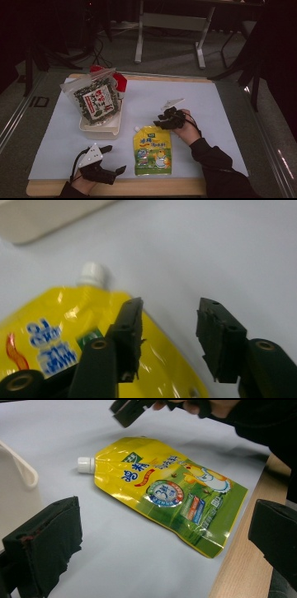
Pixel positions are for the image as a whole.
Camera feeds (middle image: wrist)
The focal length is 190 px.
Find the true width of the white screw cap at (93, 274).
Answer:
2.4 centimeters
Along the viewing direction, how far away is the white screw cap at (93, 274)?
Answer:
16.8 centimeters
